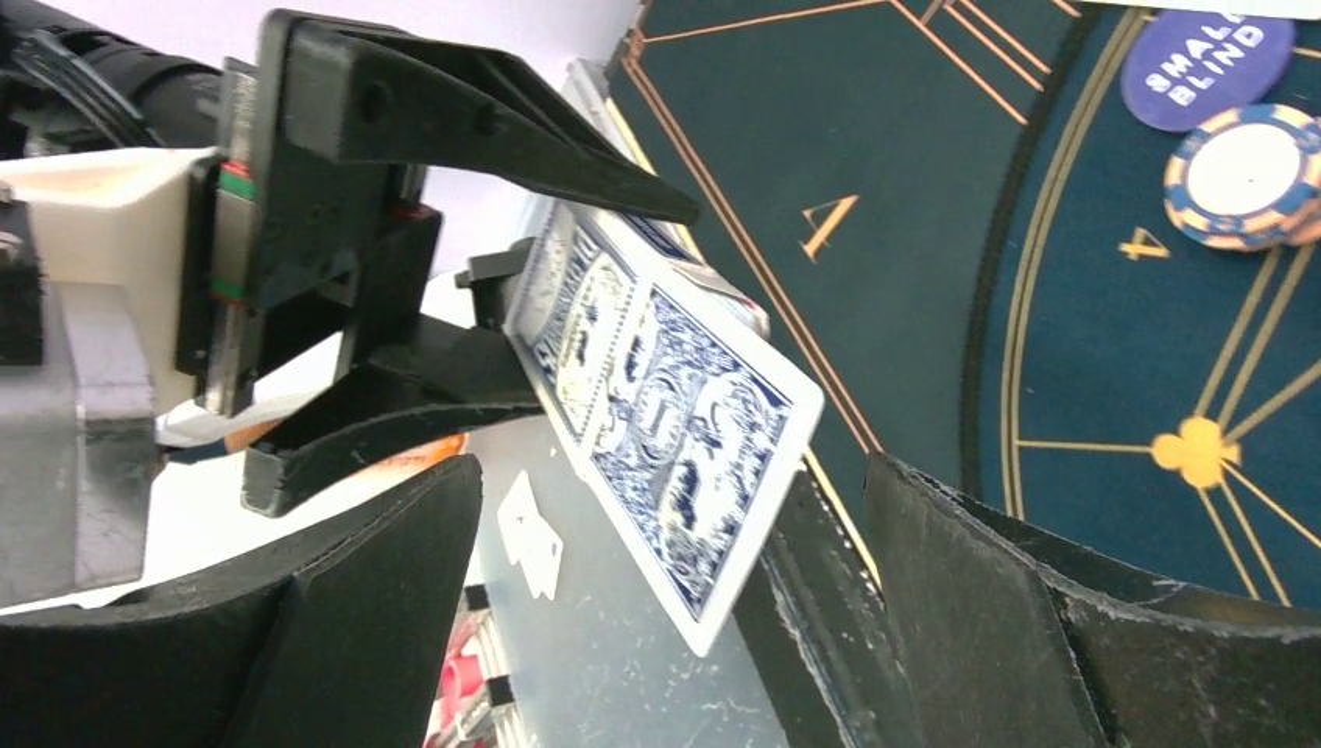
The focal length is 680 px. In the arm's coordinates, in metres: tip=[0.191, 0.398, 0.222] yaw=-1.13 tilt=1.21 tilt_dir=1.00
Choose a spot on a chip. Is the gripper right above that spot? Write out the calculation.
Chip: at (1245, 162)
Spot straight below the gripper: (682, 501)
Error right in the image ≈ 0.064 m
Error up in the image ≈ 0.103 m
Image right, in the arm's axes = (cos(yaw), sin(yaw)) = (cos(-1.13), sin(-1.13)) = (0.427, -0.904)
Image up, in the arm's axes = (-sin(yaw), cos(yaw)) = (0.904, 0.427)
Move = error right × image right + error up × image up = 0.064 × (0.427, -0.904) + 0.103 × (0.904, 0.427) = (0.120, -0.014) m
New position = tip + move = (0.191, 0.398) + (0.120, -0.014) = (0.311, 0.384) m
Length of the move = √(0.120² + (-0.014)²) = 0.121 m
Lined up (within 0.02 m)? 0.121 ≥ 0.02, so no
